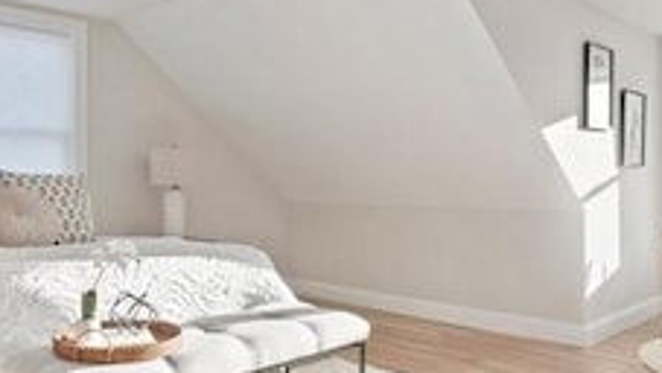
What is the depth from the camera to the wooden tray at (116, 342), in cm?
210.9
